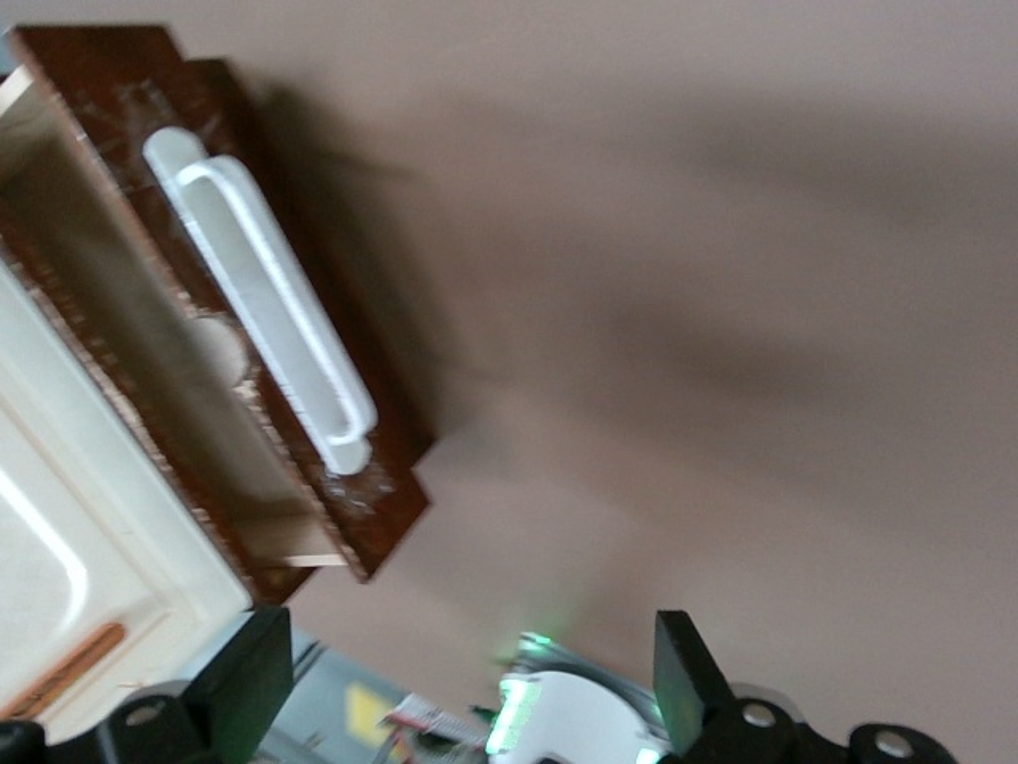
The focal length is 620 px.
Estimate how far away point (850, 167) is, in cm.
31.9
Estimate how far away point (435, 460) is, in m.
0.600
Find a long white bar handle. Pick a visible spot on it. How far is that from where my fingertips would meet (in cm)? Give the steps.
Where the fingertips would meet: at (467, 588), depth ≈ 16.3 cm
Long white bar handle: at (217, 199), depth ≈ 32.1 cm
Ahead = object depth - fingertip depth = 32.1 - 16.3 = 15.8 cm
Right of the fingertips ≈ -14.3 cm
Down from the fingertips ≈ -15.2 cm
Total distance = √(ahead² + right² + down²) = √(15.8² + (-14.3)² + (-15.2)²) = 26.2 cm
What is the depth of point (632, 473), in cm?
49.7
